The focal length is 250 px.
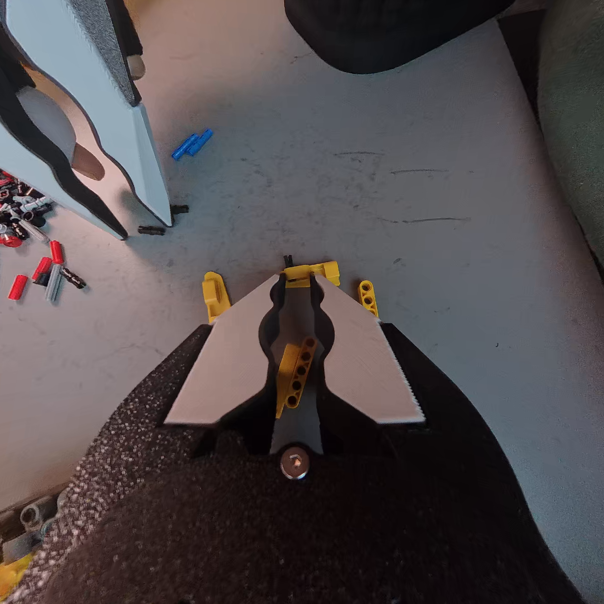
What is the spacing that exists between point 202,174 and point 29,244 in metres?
0.124

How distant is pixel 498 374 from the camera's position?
0.460 feet

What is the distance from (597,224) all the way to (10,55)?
29.9 centimetres

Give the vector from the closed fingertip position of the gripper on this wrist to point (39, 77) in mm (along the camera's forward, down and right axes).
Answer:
(50, -165, -210)

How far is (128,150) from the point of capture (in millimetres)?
124

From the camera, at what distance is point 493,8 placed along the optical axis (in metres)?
0.192

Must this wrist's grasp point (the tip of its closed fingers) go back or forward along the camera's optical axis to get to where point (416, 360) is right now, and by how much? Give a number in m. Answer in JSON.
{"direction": "back", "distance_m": 0.071}

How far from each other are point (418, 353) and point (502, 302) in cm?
10.4

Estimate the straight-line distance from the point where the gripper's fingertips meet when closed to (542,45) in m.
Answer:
0.235

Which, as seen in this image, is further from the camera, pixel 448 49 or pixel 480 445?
pixel 448 49

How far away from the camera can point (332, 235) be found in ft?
0.537

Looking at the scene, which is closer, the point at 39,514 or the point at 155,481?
the point at 155,481

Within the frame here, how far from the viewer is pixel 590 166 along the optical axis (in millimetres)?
136

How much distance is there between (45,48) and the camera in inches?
3.77

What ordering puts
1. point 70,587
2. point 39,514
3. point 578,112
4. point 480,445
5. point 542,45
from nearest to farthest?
1. point 70,587
2. point 480,445
3. point 39,514
4. point 578,112
5. point 542,45

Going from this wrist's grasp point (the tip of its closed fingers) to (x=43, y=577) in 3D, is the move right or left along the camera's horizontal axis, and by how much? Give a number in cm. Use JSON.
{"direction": "left", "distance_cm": 4.2}

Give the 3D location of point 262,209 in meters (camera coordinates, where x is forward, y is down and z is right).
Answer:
(0.170, -0.062, -0.027)

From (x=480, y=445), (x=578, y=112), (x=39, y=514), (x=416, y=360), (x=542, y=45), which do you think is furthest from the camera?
(x=542, y=45)

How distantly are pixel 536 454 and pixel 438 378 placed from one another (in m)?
0.112

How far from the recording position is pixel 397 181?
0.171 m

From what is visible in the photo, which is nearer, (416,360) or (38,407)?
(416,360)

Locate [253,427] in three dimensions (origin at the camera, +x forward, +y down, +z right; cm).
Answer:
(7.2, 3.6, -1.4)

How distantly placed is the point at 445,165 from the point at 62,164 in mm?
225

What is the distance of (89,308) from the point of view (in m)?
0.158

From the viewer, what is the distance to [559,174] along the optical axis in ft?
0.510

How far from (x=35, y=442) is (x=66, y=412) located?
0.069 feet

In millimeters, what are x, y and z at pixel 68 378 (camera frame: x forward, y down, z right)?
(149, 45, -137)
